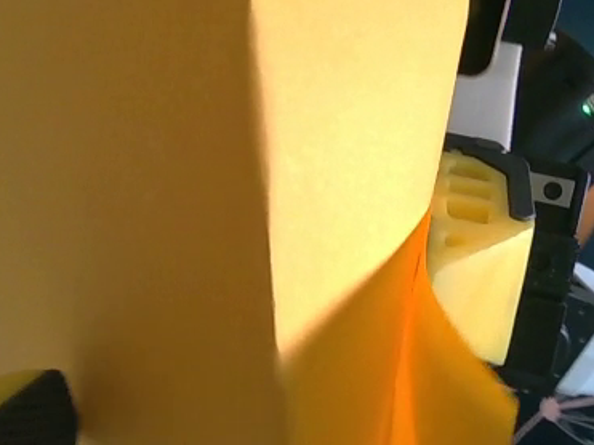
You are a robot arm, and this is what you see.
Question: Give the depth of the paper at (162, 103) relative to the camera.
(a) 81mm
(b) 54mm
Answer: a

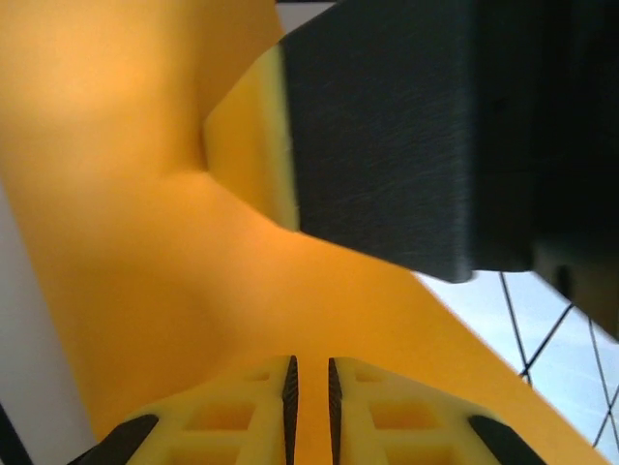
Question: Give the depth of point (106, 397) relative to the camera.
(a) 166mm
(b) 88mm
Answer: b

